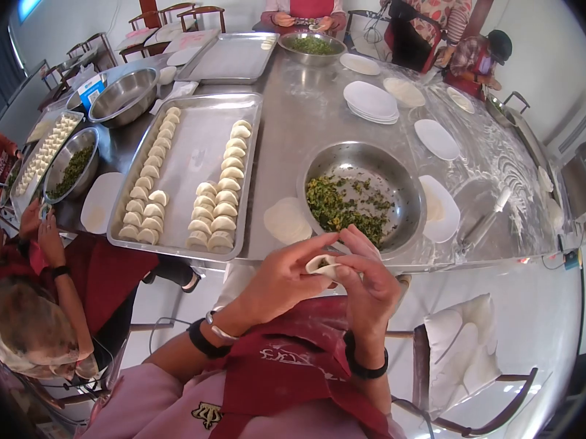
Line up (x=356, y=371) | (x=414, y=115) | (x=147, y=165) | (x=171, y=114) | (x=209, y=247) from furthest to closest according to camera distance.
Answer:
(x=414, y=115) → (x=171, y=114) → (x=147, y=165) → (x=209, y=247) → (x=356, y=371)

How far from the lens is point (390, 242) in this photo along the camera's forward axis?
0.45 m

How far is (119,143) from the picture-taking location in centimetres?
67.1

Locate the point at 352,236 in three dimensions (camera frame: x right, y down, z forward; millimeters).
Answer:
(75, 22, 276)

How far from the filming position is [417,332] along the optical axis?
23.39 inches

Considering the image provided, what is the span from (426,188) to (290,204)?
1.259 ft

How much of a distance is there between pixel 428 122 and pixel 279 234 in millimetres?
711

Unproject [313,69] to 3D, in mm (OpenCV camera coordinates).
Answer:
(82, -608, 763)

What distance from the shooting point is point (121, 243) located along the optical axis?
394 millimetres

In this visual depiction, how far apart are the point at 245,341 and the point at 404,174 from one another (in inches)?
19.98

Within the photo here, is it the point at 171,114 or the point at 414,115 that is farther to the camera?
the point at 414,115

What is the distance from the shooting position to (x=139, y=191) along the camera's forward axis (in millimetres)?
465

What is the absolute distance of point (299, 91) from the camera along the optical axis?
2.264 ft

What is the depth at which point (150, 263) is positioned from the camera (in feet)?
2.02

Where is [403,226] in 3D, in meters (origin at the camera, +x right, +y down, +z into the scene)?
(0.252, 0.017, 0.469)

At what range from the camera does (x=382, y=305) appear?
9.37 inches

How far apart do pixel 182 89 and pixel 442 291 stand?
161.6cm

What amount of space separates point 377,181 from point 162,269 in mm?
923

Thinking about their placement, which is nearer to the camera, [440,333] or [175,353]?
[175,353]

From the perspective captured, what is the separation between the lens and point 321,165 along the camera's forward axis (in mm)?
507

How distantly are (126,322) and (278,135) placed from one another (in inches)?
29.15

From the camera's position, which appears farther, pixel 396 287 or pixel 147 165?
pixel 147 165

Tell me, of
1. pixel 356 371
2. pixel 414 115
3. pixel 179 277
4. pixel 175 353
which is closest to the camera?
pixel 175 353
